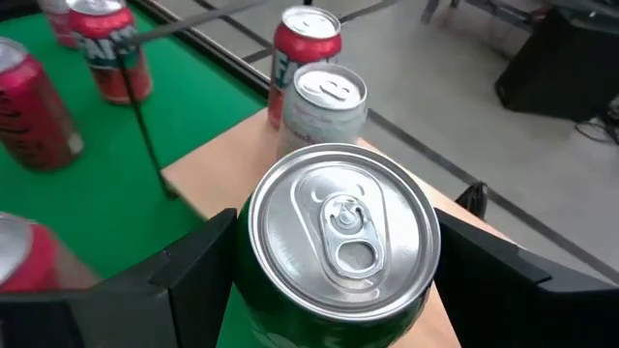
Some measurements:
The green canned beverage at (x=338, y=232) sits 2.5 centimeters from the gripper's fingertips.
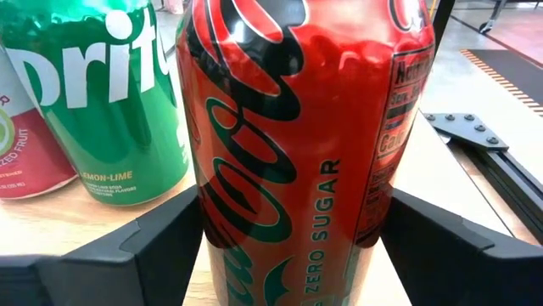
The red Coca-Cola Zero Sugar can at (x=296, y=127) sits 5.8 centimeters from the gripper's fingertips.
